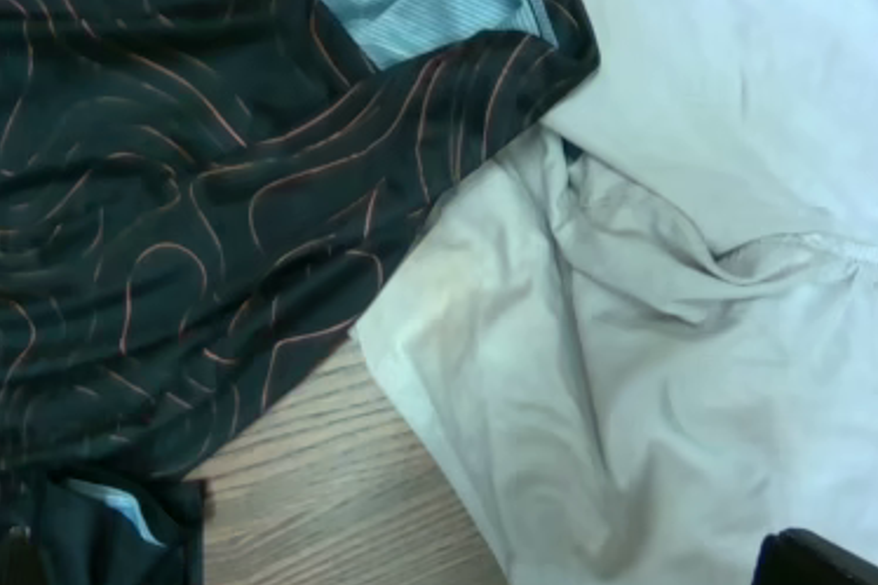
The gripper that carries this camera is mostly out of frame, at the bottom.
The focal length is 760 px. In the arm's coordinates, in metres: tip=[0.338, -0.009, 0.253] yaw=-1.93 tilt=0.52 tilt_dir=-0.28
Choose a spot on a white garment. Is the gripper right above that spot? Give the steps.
White garment: at (860, 118)
Going straight down, the gripper lands at: (426, 413)
Offset right in the image ≈ 0.187 m
Offset up in the image ≈ 0.129 m
Image right, in the arm's axes = (cos(yaw), sin(yaw)) = (cos(-1.93), sin(-1.93)) = (-0.352, -0.936)
Image up, in the arm's axes = (-sin(yaw), cos(yaw)) = (0.936, -0.352)
Move = offset right * image right + offset up * image up = 0.187 * (-0.352, -0.936) + 0.129 * (0.936, -0.352) = (0.055, -0.220) m
New position = tip + move = (0.338, -0.009) + (0.055, -0.220) = (0.393, -0.229) m
Length of the move = sqrt(0.055^2 + (-0.220)^2) = 0.227 m
Lined up (within 0.02 m)? 0.227 >= 0.02, so no
